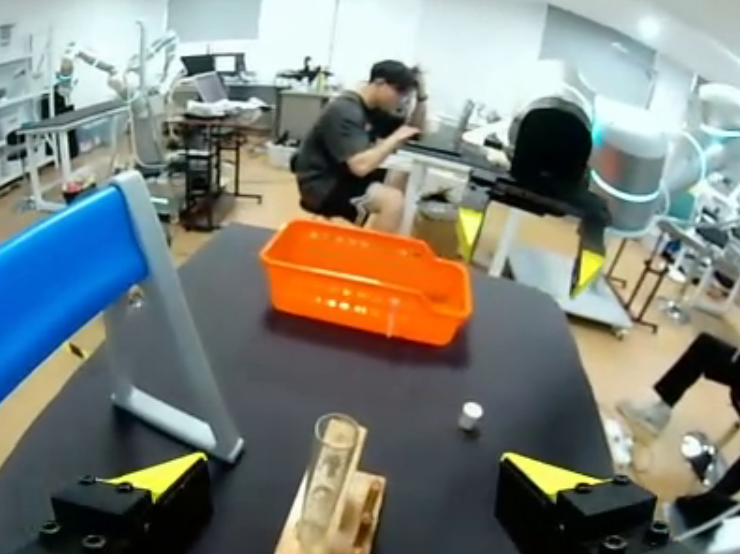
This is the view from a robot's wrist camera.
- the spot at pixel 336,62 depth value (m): 4.738
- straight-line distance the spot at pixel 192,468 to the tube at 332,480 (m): 0.112
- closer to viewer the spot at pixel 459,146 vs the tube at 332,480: tube at 332,480
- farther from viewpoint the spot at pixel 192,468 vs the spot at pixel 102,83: spot at pixel 102,83
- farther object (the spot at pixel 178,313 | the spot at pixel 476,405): spot at pixel 476,405
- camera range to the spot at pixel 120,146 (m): 3.732
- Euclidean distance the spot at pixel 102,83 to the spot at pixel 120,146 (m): 1.266
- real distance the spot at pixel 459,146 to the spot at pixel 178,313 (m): 1.812
